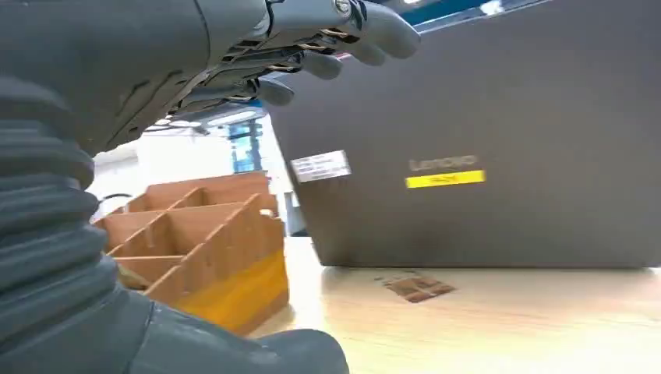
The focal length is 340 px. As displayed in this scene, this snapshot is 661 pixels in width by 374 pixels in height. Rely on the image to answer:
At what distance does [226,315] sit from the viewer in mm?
269

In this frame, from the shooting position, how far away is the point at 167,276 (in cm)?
22.1

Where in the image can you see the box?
(203,241)
